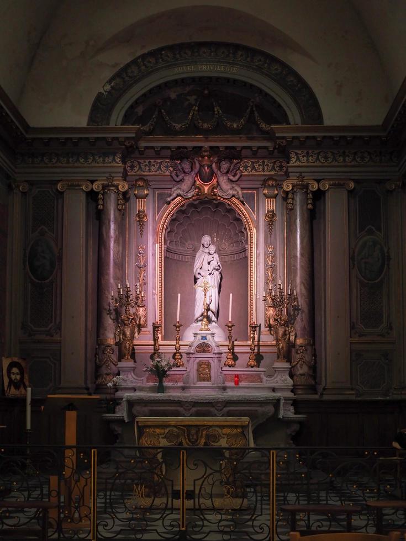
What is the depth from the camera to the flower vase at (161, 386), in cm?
1421.9
